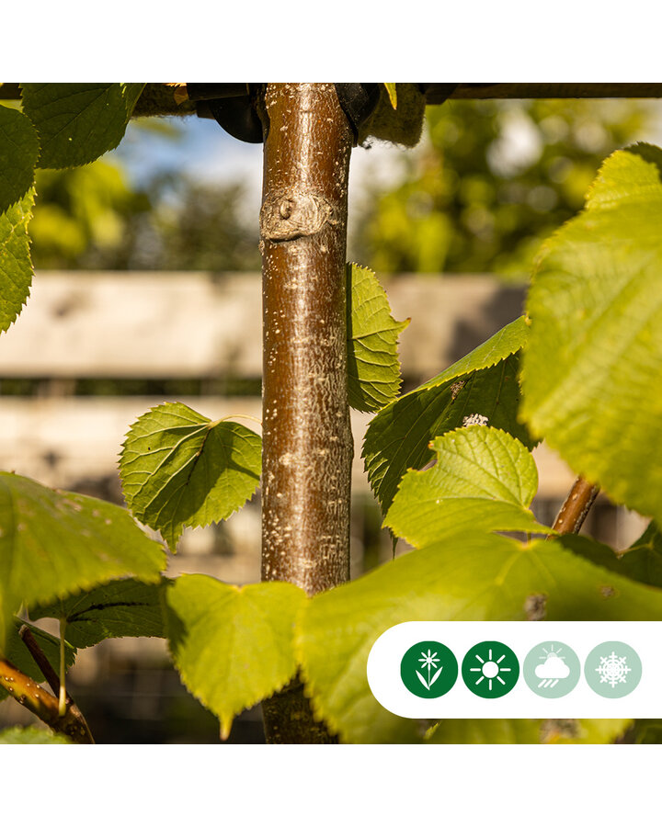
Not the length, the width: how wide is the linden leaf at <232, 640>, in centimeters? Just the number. 5.5
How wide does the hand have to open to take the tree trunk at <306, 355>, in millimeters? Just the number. 35
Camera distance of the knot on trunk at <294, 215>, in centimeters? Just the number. 51.7
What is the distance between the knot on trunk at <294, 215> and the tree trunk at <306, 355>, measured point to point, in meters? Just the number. 0.062
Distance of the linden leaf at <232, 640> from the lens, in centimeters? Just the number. 45.1
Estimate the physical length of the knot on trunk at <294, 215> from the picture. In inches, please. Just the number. 1.3
